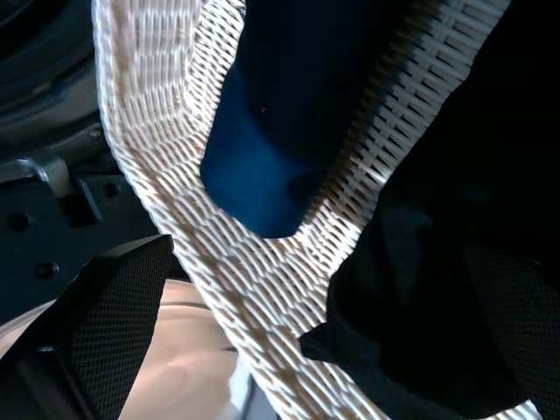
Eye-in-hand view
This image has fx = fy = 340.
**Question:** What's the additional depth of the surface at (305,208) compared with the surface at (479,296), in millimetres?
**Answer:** 66

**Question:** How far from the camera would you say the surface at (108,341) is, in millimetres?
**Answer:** 73

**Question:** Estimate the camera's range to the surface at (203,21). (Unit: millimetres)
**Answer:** 204

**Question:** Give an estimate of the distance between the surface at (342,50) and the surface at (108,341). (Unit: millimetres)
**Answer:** 106

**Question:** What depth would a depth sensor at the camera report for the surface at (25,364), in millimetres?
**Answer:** 57

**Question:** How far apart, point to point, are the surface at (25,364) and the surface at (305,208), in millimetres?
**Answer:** 119

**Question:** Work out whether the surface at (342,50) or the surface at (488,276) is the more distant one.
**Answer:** surface at (342,50)

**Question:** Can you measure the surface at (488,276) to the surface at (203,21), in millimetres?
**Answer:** 201

